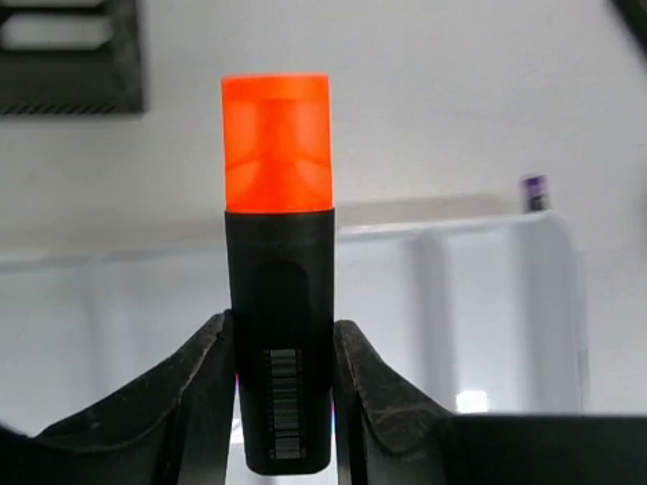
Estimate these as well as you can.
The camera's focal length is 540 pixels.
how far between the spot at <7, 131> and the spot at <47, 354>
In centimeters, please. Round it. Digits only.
12
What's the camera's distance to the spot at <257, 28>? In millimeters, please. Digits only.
316
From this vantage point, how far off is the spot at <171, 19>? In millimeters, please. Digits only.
307
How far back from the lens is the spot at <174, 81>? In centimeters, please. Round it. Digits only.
31
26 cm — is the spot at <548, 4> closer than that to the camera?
no
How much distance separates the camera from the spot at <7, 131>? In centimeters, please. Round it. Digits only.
29
